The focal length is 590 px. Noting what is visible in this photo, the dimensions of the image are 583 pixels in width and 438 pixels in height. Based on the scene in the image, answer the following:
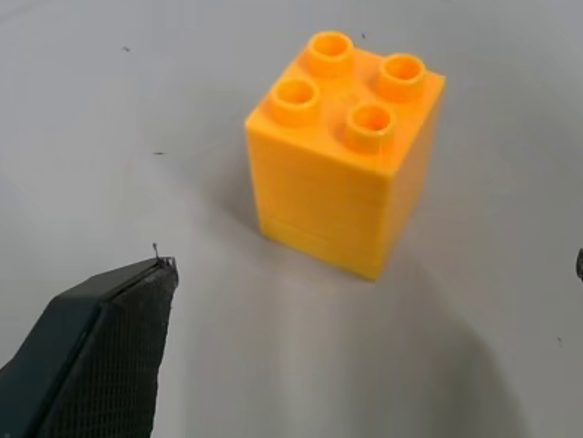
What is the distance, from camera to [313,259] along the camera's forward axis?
141 mm

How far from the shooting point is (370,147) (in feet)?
0.368

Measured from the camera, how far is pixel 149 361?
8.5 cm

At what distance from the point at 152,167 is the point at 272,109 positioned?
0.051m

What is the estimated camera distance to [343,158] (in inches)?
4.48

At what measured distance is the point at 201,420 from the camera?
0.399ft

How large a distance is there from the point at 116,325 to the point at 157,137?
0.097 metres

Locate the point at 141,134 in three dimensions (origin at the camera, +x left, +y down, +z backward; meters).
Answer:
(0.041, -0.023, -0.164)

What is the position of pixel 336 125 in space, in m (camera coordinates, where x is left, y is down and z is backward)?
(-0.009, -0.019, -0.118)

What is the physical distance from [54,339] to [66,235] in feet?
0.274

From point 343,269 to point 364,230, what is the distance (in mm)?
18

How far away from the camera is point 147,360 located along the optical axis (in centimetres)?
8.5

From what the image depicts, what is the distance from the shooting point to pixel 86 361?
66mm

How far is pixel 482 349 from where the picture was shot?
0.419 ft

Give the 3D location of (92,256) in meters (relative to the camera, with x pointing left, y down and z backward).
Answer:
(0.047, 0.009, -0.142)

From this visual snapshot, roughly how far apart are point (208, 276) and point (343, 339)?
0.115ft

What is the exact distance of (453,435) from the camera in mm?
117
